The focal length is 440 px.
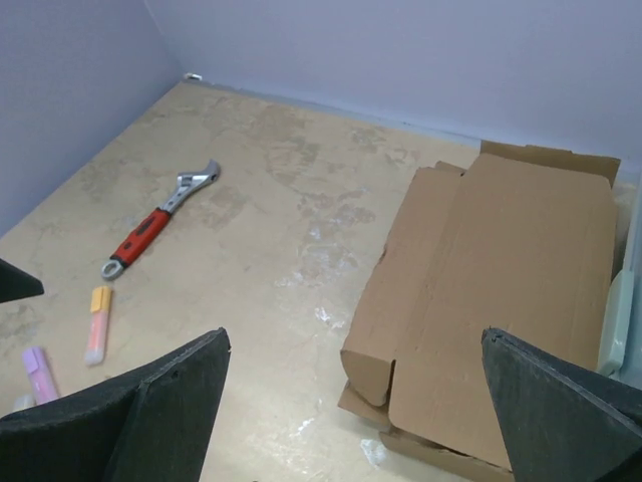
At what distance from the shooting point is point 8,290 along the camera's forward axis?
1.296 ft

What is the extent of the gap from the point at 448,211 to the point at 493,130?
23.8 centimetres

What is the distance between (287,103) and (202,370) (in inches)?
30.82

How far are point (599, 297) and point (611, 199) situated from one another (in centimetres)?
13.6

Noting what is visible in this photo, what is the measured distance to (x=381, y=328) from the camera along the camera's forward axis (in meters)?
0.442

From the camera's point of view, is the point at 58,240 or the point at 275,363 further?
the point at 58,240

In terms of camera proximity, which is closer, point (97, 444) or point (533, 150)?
point (97, 444)

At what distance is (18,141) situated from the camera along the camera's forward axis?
808 mm

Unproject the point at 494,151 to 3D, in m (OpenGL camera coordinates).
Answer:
(0.229, 0.119, -0.558)

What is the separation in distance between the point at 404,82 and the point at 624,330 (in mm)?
508

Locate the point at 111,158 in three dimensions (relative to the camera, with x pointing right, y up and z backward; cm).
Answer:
(-40.0, 15.9, -87.8)

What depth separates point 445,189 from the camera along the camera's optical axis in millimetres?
526

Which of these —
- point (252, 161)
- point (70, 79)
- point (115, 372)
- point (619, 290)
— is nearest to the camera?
point (619, 290)

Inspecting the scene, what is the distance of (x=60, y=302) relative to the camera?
681 mm

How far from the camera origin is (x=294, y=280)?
23.39 inches

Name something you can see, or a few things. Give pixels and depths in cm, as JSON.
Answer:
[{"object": "red-handled wrench", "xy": [153, 221], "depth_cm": 71.5}]

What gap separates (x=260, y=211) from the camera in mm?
689

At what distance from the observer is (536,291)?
1.397 feet
